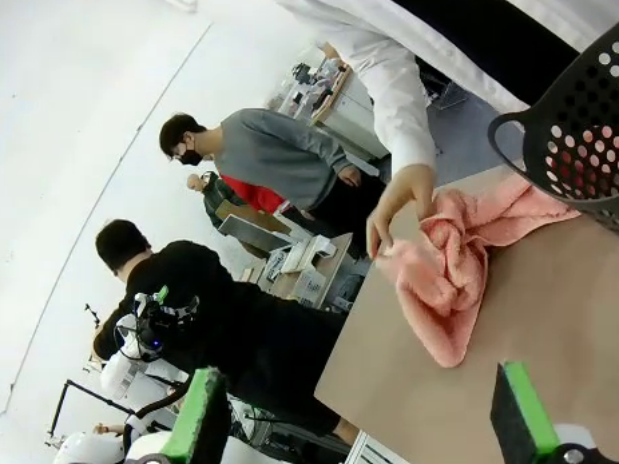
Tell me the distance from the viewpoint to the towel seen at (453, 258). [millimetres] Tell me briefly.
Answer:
About 774 mm.
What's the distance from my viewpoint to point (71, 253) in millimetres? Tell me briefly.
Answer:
About 4120 mm.
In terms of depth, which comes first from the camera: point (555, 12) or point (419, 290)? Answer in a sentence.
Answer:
Pretty sure it's point (555, 12).
